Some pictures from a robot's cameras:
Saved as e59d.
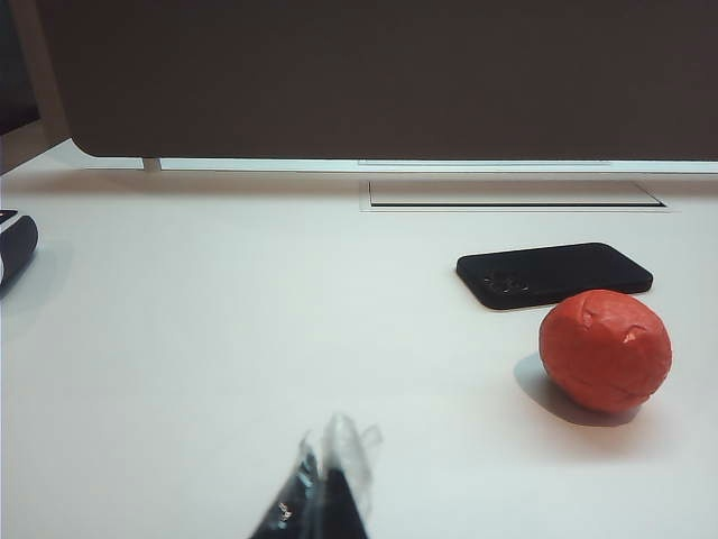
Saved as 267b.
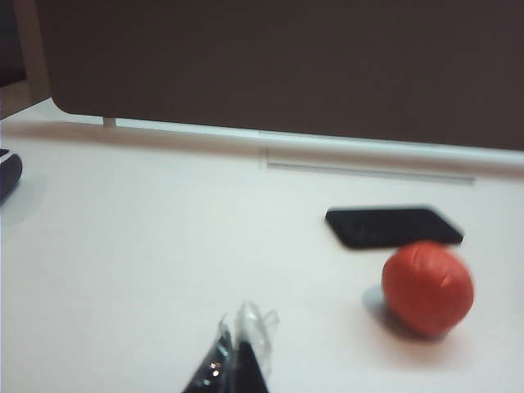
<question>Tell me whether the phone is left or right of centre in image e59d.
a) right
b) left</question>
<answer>a</answer>
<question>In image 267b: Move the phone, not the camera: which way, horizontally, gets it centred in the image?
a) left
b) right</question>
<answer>a</answer>
